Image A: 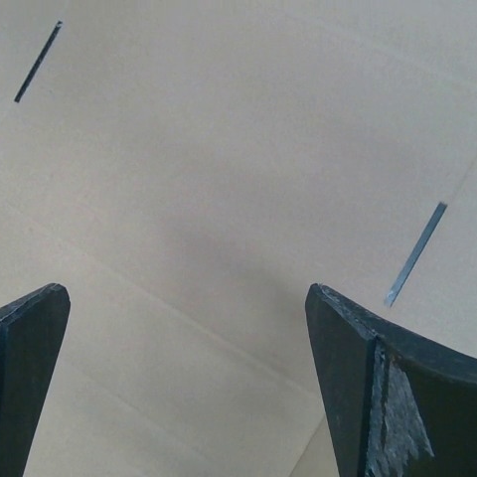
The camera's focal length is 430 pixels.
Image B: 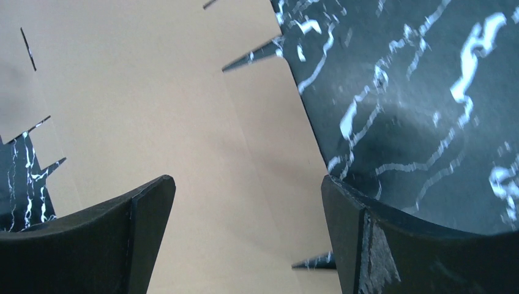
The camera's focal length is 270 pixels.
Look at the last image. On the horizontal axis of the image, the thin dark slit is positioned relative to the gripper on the left.
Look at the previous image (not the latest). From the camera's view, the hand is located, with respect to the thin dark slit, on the left.
